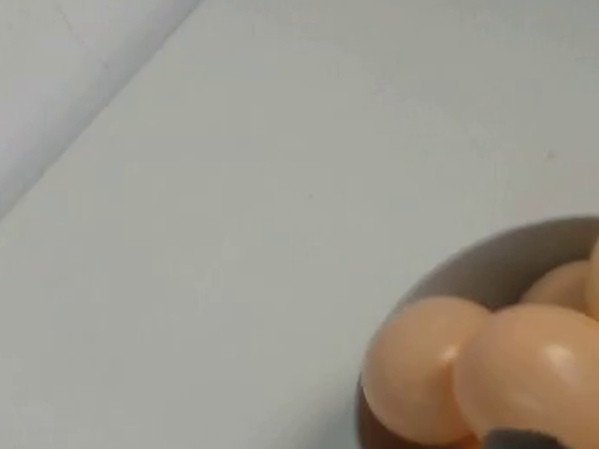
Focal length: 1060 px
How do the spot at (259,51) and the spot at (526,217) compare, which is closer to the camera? The spot at (526,217).
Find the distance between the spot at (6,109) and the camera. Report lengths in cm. 53.8 cm.
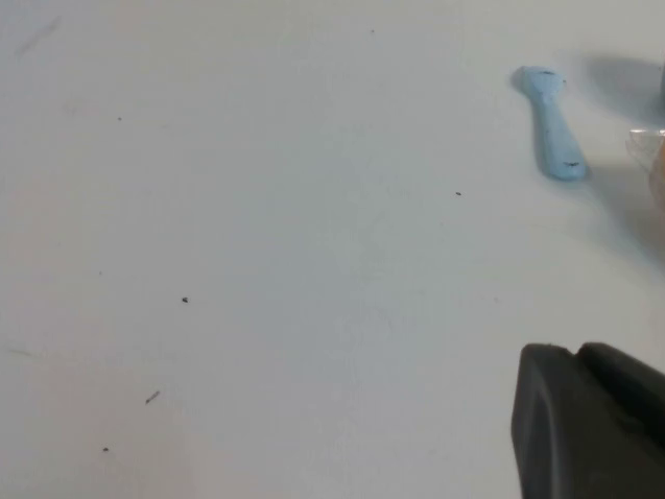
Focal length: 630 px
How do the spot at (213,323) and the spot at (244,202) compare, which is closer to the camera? The spot at (213,323).
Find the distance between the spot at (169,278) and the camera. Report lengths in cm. 31.4 cm.
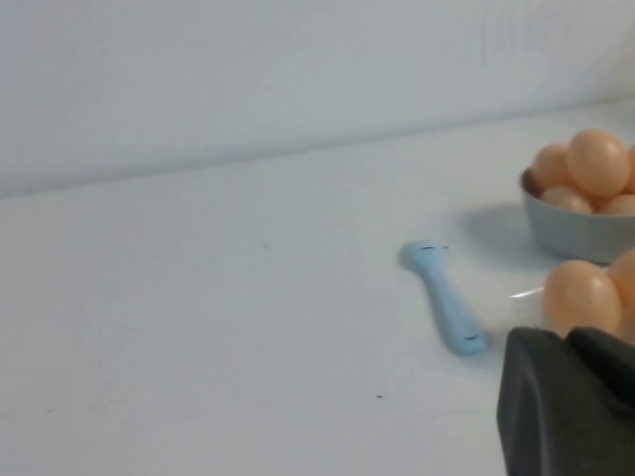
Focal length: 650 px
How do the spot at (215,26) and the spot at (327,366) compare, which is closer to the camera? The spot at (327,366).
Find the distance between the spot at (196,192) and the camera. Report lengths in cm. 75.8 cm.
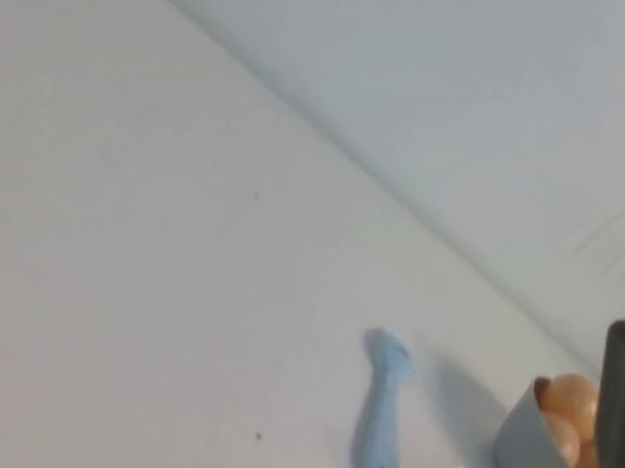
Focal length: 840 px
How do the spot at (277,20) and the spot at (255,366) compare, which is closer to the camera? The spot at (255,366).
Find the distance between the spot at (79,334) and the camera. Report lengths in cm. 36.4 cm.
